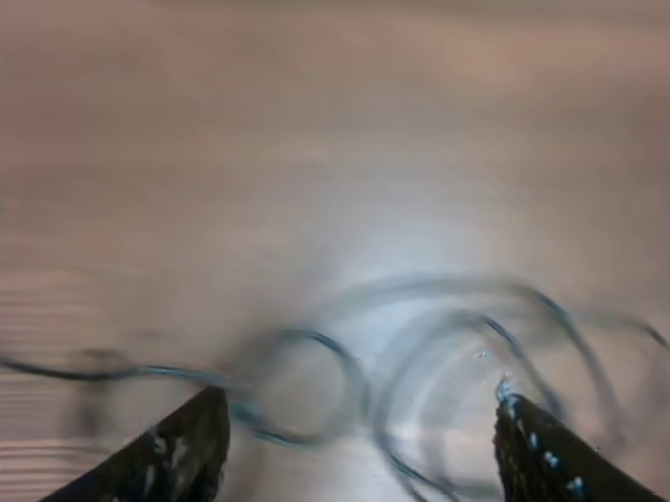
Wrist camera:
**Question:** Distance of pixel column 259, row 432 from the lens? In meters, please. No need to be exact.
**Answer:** 0.35 meters

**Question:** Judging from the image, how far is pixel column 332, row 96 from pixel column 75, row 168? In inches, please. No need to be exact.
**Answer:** 9 inches

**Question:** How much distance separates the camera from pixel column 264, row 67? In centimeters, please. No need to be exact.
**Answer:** 42 centimeters

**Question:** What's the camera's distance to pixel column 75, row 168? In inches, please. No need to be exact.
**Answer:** 15 inches

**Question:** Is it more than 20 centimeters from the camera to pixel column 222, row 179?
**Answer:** yes

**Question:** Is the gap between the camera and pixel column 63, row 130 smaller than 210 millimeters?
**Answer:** no

